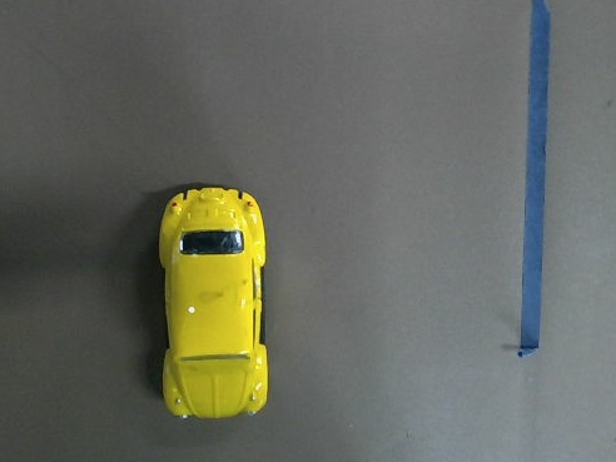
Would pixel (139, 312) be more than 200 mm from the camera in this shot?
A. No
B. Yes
B
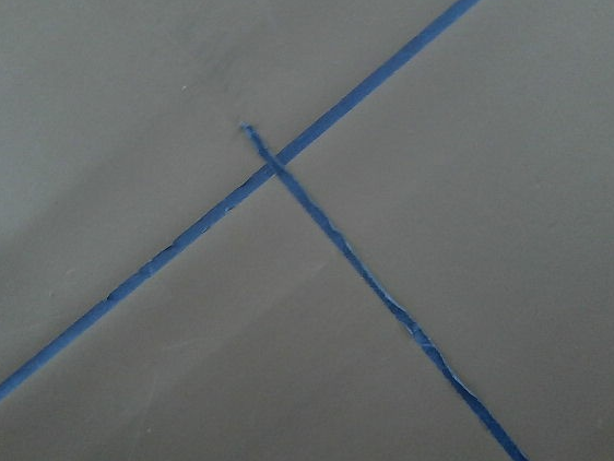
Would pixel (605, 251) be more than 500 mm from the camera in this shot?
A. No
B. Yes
A
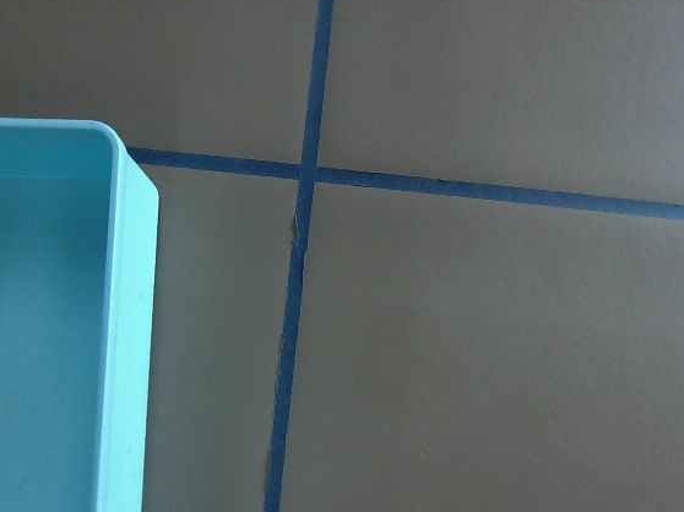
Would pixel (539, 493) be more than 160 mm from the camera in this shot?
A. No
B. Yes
B
